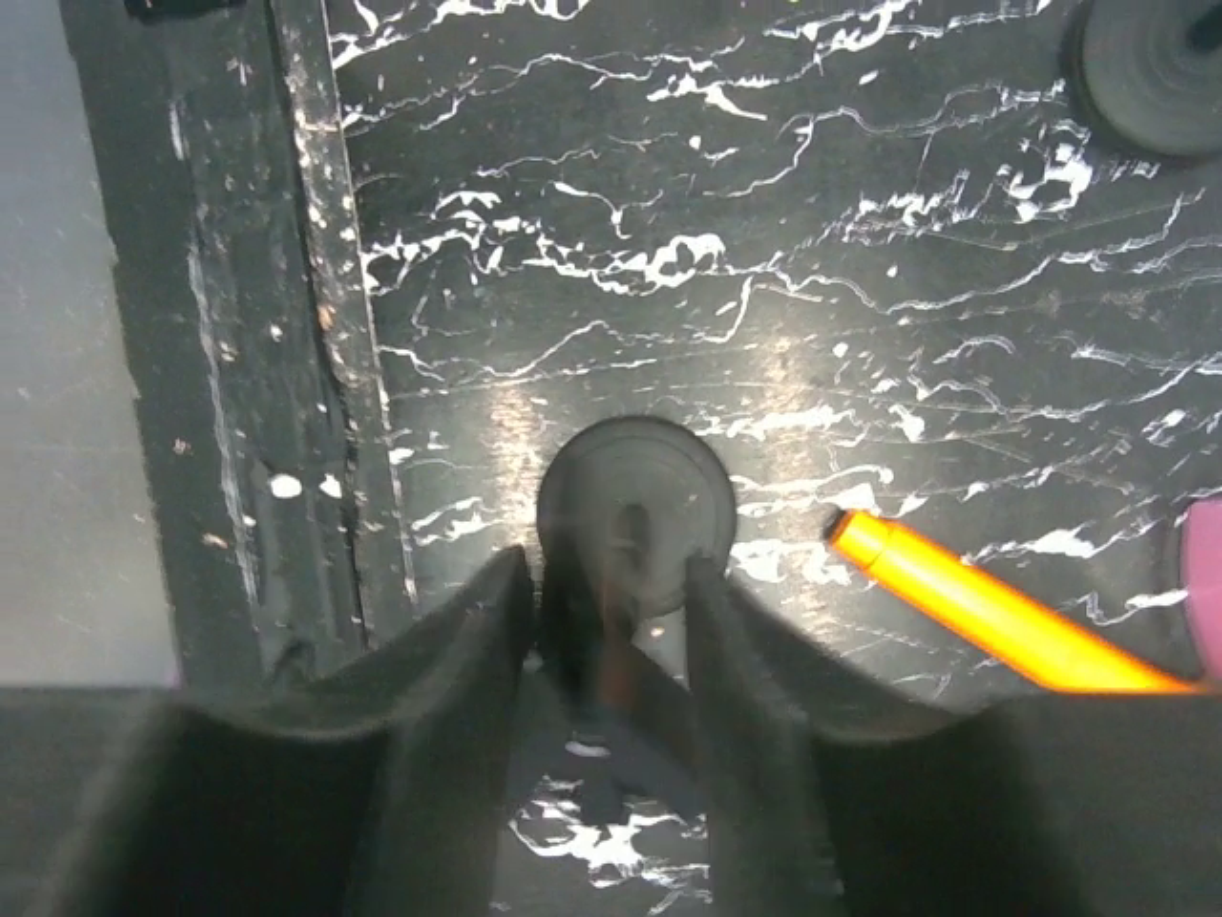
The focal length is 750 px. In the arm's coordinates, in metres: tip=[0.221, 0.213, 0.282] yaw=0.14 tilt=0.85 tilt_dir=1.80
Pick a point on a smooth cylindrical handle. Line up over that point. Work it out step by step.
Smooth cylindrical handle: pixel (1058, 654)
Spot straight below the gripper: (659, 495)
Offset right in the image ~ 0.195 m
Offset up in the image ~ -0.075 m
Image right, in the arm's axes = (cos(yaw), sin(yaw)) = (cos(0.14), sin(0.14)) = (0.990, 0.140)
Image up, in the arm's axes = (-sin(yaw), cos(yaw)) = (-0.140, 0.990)
Move = offset right * image right + offset up * image up = 0.195 * (0.990, 0.140) + (-0.075) * (-0.140, 0.990) = (0.204, -0.047) m
Goal = tip + move = (0.221, 0.213) + (0.204, -0.047) = (0.425, 0.166) m
Length of the move = sqrt(0.204**2 + (-0.047)**2) = 0.209 m
Lined up before moving (within 0.02 m)? 0.209 >= 0.02, so no
